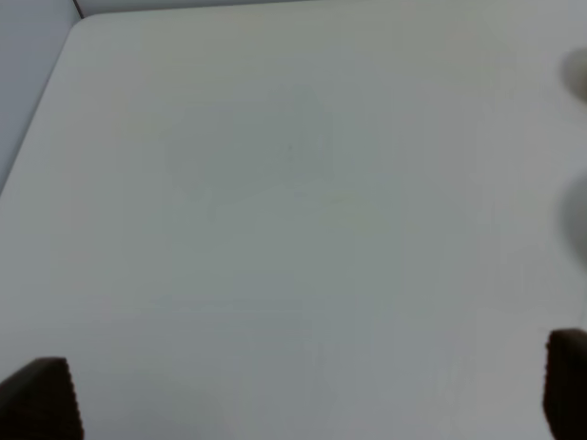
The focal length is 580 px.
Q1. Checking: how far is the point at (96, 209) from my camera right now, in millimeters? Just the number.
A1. 476

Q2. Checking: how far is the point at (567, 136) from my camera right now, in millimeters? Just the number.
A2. 493

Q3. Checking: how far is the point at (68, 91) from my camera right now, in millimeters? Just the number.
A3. 572

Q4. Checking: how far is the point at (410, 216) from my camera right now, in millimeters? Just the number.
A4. 451

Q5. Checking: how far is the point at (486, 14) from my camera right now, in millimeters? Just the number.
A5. 606

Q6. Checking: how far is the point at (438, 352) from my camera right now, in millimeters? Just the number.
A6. 380

